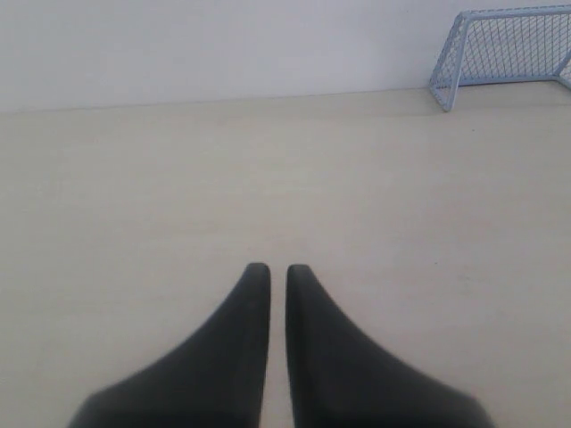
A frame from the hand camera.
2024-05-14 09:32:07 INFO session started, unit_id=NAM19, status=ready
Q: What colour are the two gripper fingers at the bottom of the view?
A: They are dark, close to black.
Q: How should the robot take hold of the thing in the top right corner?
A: Grip it gently by one of its solid bars rather than by the mesh, so the netting doesn't snag.
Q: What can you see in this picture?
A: Gripper fingers, a pale flat surface, a whitish wall, a netted frame
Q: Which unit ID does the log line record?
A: The log line records the unit ID NAM19.
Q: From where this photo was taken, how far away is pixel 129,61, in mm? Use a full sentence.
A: The estimated depth of pixel 129,61 from the camera is 641 millimetres.
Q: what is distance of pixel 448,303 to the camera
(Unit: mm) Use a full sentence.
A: Looking through the camera, pixel 448,303 is about 329 millimetres away.
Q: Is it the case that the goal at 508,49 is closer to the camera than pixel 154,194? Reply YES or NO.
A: NO
